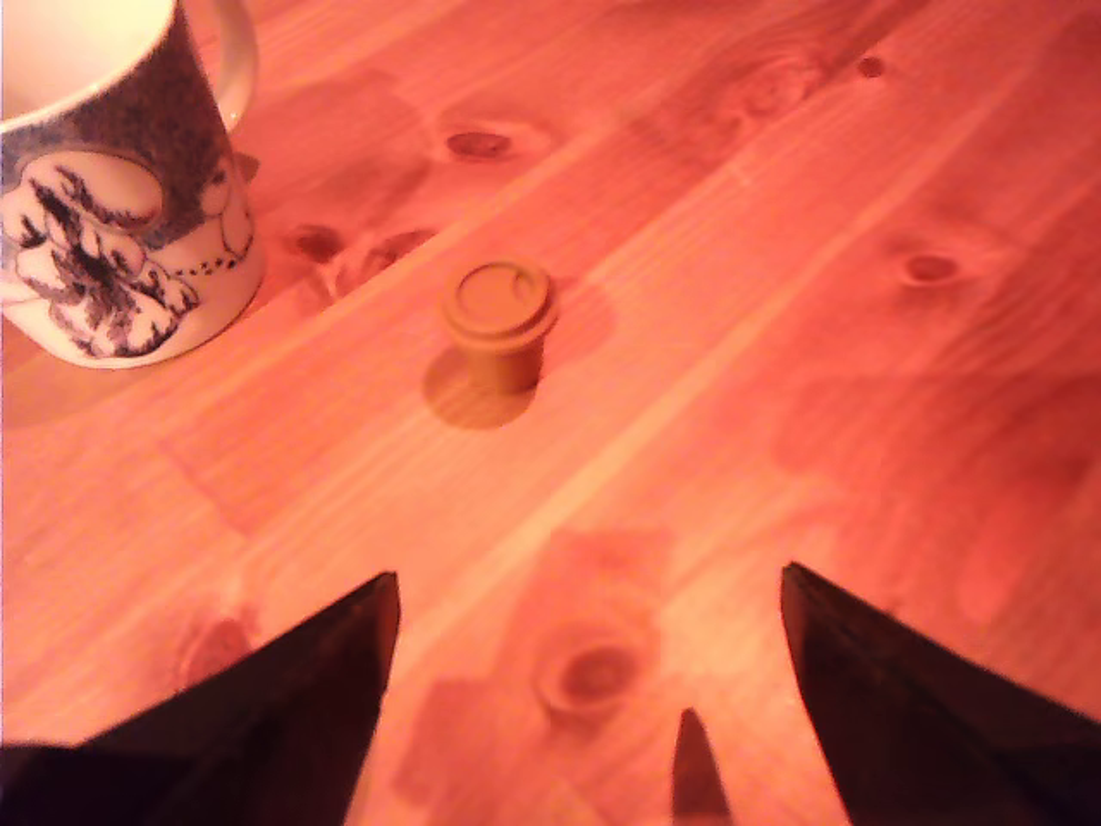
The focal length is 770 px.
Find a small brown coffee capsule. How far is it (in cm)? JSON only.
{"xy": [499, 305], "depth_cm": 18.9}
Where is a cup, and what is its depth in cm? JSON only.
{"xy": [131, 248], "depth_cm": 18.8}
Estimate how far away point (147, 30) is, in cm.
19.7
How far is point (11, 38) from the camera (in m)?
0.205
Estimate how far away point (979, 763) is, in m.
0.074
